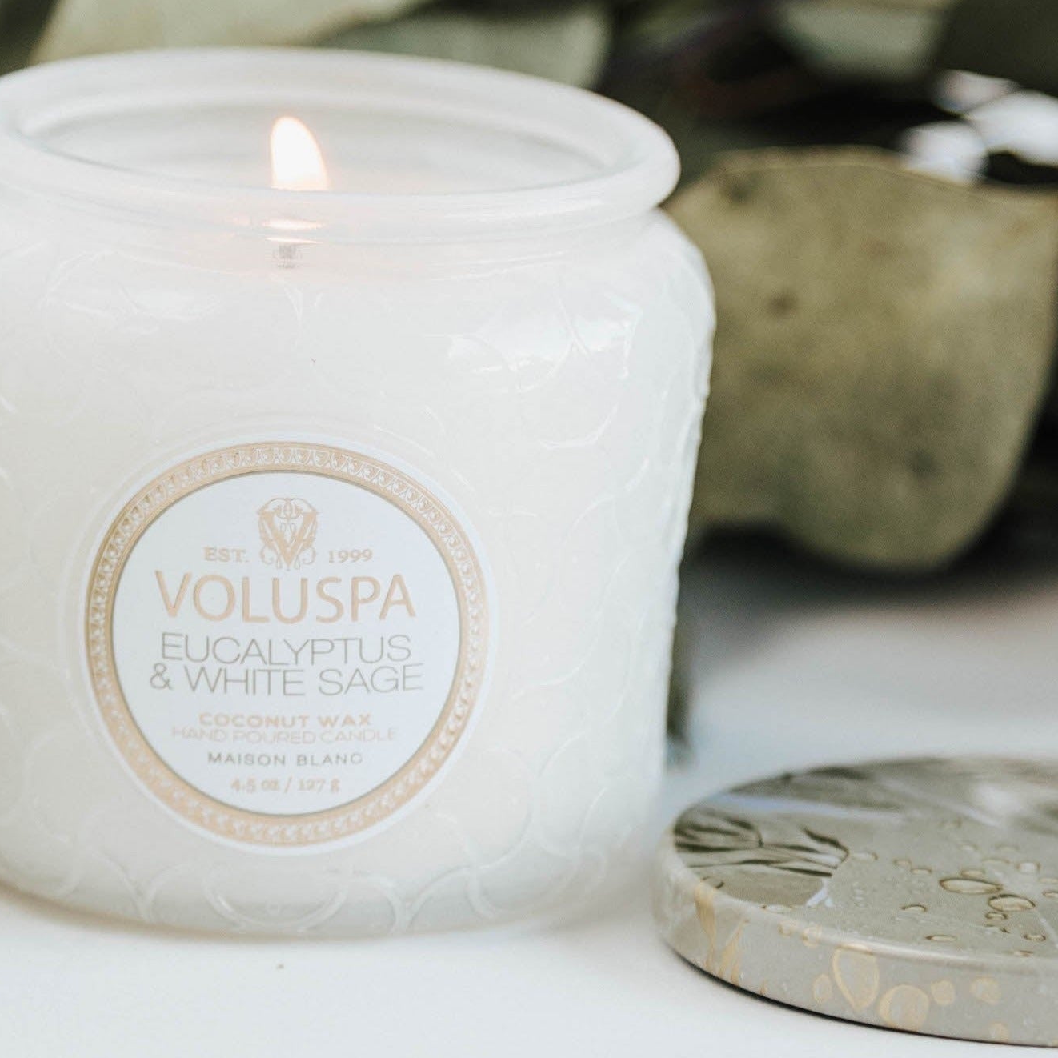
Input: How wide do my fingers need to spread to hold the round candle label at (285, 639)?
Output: Somewhere near 3.6 centimetres.
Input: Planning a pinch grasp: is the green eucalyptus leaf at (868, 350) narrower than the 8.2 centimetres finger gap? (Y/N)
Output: Y
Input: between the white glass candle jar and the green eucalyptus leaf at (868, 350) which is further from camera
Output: I'd go with the green eucalyptus leaf.
